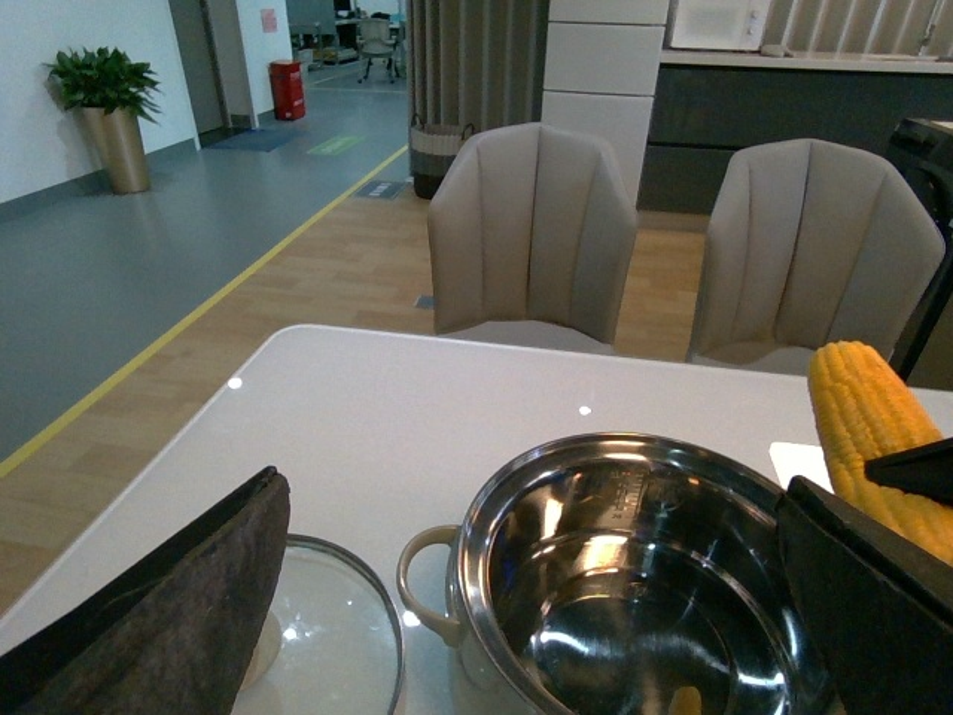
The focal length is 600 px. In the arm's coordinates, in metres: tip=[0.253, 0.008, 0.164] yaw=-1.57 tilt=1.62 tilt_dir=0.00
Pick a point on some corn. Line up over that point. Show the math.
Corn: at (868, 416)
Spot straight below the gripper: below the image
Offset right in the image ≈ 0.163 m
Offset up in the image ≈ 0.134 m
Image right, in the arm's axes = (cos(yaw), sin(yaw)) = (cos(-1.57), sin(-1.57)) = (0.001, -1.000)
Image up, in the arm's axes = (-sin(yaw), cos(yaw)) = (1.000, 0.001)
Move = offset right × image right + offset up × image up = 0.163 × (0.001, -1.000) + 0.134 × (1.000, 0.001) = (0.134, -0.163) m
Goal = tip + move = (0.253, 0.008) + (0.134, -0.163) = (0.387, -0.155) m
Distance to move = √(0.134² + (-0.163)²) = 0.211 m
Lined up already (within 0.02 m)? 0.211 ≥ 0.02, so no
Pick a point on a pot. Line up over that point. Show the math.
Pot: at (617, 584)
Spot straight below the gripper: below the image
Offset right in the image ≈ 0.105 m
Offset up in the image ≈ 0.233 m
Image right, in the arm's axes = (cos(yaw), sin(yaw)) = (cos(-1.57), sin(-1.57)) = (0.001, -1.000)
Image up, in the arm's axes = (-sin(yaw), cos(yaw)) = (1.000, 0.001)
Move = offset right × image right + offset up × image up = 0.105 × (0.001, -1.000) + 0.233 × (1.000, 0.001) = (0.233, -0.105) m
Goal = tip + move = (0.253, 0.008) + (0.233, -0.105) = (0.486, -0.097) m
Distance to move = √(0.233² + (-0.105)²) = 0.256 m
Lined up already (within 0.02 m)? 0.256 ≥ 0.02, so no
